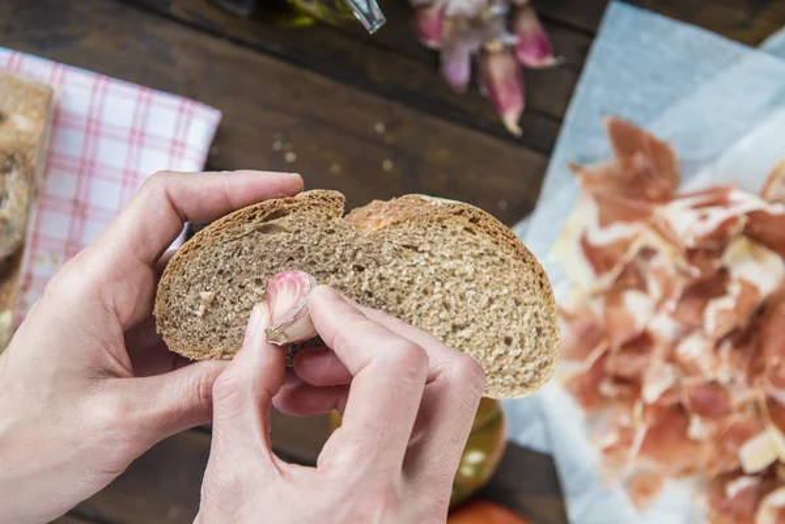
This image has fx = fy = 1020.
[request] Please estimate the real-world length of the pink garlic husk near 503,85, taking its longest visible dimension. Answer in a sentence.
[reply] In real life, the pink garlic husk near 503,85 is about 4.3 centimeters long.
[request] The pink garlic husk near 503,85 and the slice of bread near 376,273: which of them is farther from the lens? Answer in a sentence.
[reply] Looking at the pink garlic husk near 503,85 and the slice of bread near 376,273, the one further back is the pink garlic husk.
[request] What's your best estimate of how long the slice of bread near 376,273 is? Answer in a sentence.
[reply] Measured end to end, the slice of bread near 376,273 is approximately 13.6 centimeters.
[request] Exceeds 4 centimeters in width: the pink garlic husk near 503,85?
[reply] No
